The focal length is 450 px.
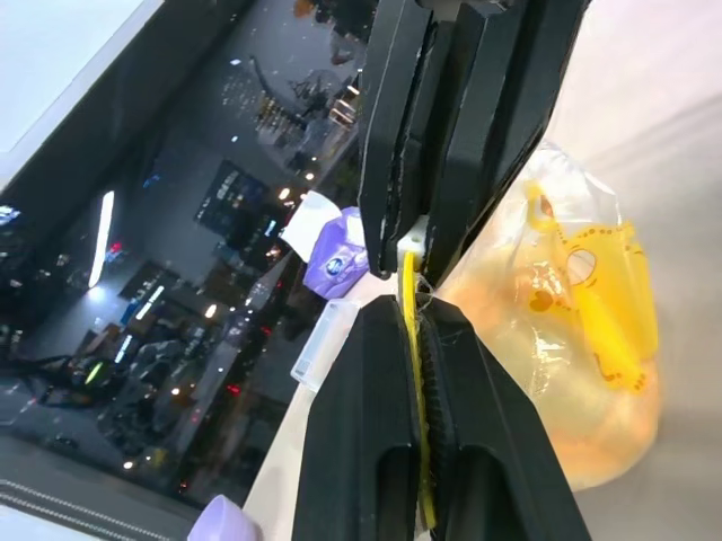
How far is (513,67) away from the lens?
0.079 meters

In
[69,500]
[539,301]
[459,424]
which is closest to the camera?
[459,424]

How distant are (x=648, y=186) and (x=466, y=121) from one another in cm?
22.2

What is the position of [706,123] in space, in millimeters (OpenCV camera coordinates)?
(185, -81, 238)

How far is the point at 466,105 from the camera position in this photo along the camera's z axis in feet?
0.259

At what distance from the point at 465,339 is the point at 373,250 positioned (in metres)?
0.033

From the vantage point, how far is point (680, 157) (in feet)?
0.787

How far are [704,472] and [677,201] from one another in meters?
0.137

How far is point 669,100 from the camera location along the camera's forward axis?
271 mm

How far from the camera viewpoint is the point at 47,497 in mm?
598

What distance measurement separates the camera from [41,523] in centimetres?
58.7

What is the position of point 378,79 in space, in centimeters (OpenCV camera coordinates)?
(0.3, -3.8, 8.6)

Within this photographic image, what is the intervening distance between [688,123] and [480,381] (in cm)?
26.5

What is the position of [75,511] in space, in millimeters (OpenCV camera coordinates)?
(-398, 329, 619)

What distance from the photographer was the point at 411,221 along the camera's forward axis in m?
0.094

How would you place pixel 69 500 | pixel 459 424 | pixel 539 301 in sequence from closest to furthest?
1. pixel 459 424
2. pixel 539 301
3. pixel 69 500

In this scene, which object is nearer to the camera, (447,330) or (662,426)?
(447,330)

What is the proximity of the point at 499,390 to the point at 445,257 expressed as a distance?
0.029m

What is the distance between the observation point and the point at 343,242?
636 millimetres

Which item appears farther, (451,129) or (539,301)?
(539,301)

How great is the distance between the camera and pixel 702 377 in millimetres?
166

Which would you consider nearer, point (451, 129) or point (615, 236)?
point (451, 129)
